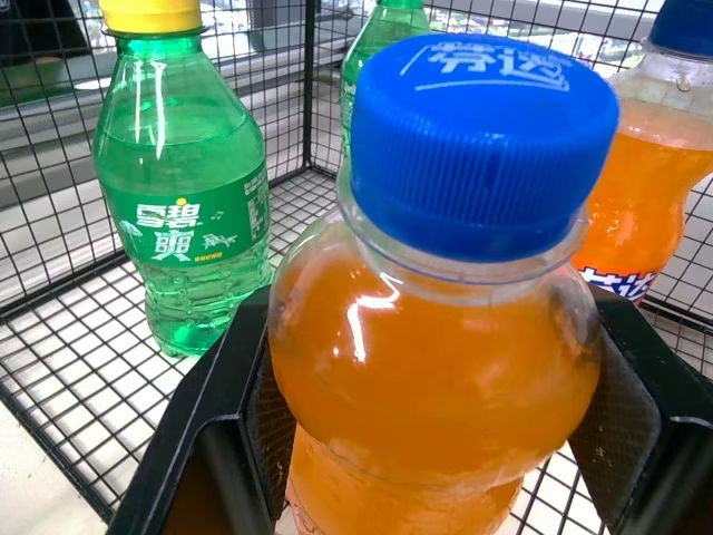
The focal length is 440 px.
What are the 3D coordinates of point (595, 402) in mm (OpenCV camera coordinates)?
(40, 23, 72)

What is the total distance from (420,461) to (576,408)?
2.5 cm

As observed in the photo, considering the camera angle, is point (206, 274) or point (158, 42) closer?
point (158, 42)

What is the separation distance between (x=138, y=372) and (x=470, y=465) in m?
0.20

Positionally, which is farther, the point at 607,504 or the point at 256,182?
the point at 256,182

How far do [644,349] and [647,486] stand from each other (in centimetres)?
1.9

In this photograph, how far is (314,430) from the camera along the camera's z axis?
66 mm

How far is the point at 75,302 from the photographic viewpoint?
0.24m

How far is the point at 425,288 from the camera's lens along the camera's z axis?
59 millimetres

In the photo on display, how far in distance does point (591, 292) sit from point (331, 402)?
49 mm

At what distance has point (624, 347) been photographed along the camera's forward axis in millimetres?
67

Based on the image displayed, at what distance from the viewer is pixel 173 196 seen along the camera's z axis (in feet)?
0.49

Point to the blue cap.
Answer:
[481,146]

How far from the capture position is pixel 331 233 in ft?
0.22

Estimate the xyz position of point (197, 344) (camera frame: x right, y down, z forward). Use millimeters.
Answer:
(-70, 36, 200)

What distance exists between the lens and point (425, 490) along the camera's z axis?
0.07 metres

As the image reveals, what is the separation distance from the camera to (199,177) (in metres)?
0.15
